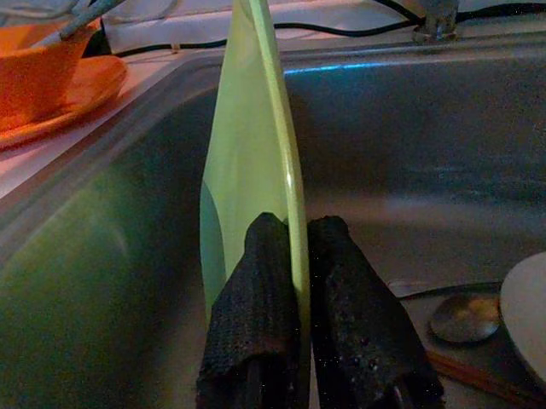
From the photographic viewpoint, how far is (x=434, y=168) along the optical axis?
349mm

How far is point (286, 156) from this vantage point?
0.256ft

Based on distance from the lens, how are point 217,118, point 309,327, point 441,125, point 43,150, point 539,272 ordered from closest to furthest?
1. point 309,327
2. point 217,118
3. point 43,150
4. point 539,272
5. point 441,125

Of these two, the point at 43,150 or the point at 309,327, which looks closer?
the point at 309,327

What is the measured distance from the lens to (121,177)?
0.225 metres

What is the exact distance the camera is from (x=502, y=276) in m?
0.302

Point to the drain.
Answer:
(466, 314)

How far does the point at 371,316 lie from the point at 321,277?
13 millimetres

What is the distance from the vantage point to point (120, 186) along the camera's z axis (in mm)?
223

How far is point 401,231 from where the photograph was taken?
355 mm

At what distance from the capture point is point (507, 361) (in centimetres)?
25.2

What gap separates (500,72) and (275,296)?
0.321m

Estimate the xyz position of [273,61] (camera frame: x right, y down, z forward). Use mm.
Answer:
(0, -33, 80)

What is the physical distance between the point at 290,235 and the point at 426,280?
27.9 cm

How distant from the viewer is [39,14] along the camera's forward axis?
42.0cm

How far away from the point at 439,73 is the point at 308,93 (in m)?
0.117

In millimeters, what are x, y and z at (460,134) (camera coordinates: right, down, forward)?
(179, -64, 323)
